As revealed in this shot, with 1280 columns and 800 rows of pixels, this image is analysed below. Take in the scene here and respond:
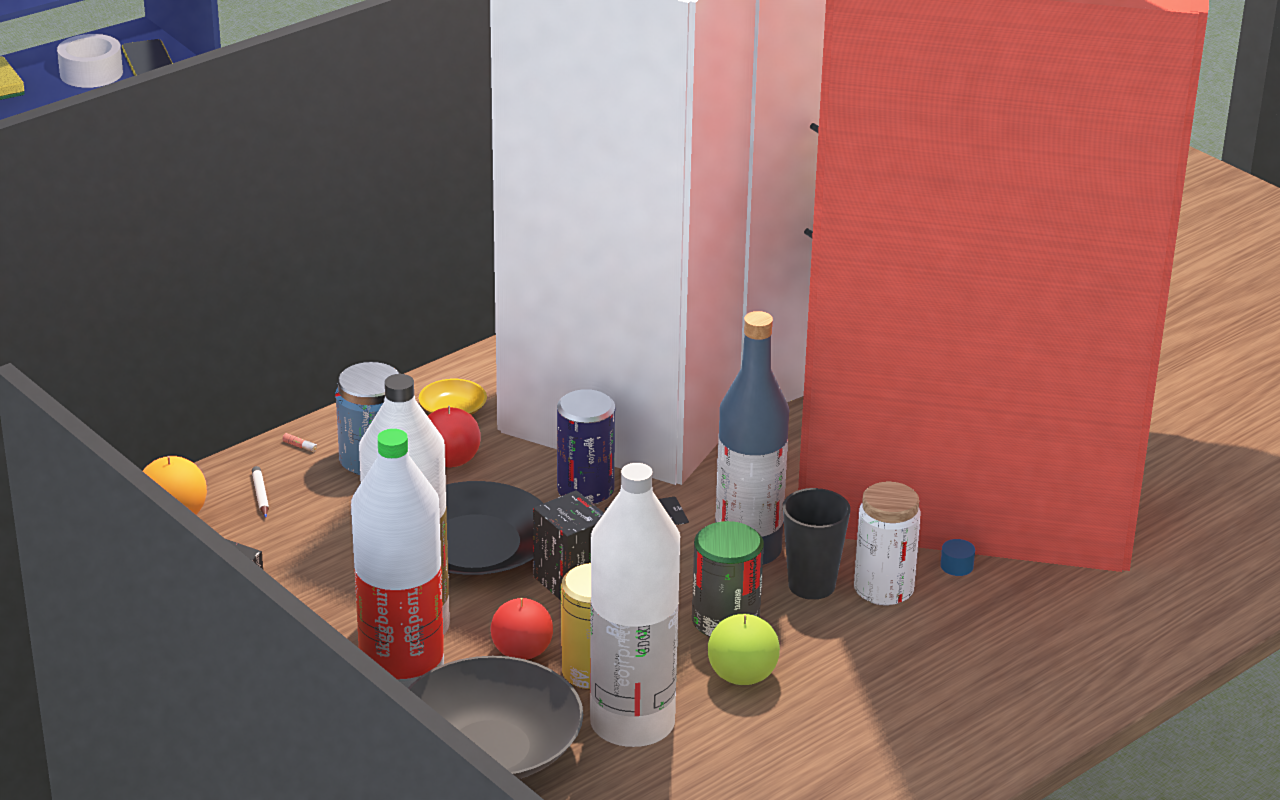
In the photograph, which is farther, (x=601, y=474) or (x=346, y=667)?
(x=601, y=474)

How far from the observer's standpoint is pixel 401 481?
2711 mm

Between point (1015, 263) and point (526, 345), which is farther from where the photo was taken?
point (526, 345)

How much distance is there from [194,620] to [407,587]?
22.8cm

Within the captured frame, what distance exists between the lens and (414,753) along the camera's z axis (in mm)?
2520

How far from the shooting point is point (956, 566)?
3041 mm

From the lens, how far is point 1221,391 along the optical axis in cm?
337.4

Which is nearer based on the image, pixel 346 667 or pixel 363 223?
pixel 346 667

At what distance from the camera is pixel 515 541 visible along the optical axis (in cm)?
308.3

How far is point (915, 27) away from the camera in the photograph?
2749 mm

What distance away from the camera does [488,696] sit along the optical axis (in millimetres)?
2838

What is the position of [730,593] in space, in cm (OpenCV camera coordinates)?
(9.6, 20.5, 290.6)

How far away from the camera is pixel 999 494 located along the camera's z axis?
303.4 cm

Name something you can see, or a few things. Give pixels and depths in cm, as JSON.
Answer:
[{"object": "bottle", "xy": [634, 615], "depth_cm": 270.4}]

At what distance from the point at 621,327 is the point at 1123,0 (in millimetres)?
712

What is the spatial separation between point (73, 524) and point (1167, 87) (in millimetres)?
1242

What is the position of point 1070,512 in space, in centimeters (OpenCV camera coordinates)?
(47.6, 12.4, 302.9)

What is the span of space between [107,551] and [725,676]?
669 mm
